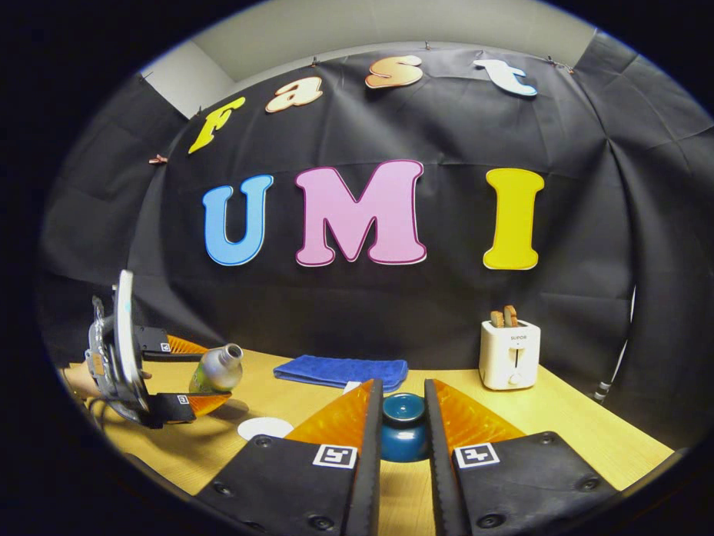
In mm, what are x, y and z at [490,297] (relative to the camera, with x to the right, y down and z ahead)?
(318, 82, 525)

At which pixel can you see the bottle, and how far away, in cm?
[216, 370], 25.2 cm

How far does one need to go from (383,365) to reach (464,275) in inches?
13.23

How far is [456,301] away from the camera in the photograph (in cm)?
55.8

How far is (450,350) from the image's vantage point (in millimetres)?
572

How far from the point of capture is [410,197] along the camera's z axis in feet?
1.879

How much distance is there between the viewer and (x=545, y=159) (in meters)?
0.429

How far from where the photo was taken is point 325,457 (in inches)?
2.28

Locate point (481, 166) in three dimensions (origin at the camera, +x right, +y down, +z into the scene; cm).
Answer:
(29.2, -28.9, 50.3)

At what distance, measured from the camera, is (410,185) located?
1.876ft

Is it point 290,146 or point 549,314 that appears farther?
point 290,146

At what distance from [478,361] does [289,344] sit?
1.823 ft

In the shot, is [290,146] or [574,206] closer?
[574,206]

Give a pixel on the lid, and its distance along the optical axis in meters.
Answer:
(403, 436), 0.088 meters

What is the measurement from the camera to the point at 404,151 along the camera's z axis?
0.582 m

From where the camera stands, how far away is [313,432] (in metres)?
0.080

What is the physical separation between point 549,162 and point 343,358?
32.68 inches

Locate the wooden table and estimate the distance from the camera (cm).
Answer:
[562, 423], 19.2 cm

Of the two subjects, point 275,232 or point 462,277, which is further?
point 275,232

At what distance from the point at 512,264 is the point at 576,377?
0.379 metres
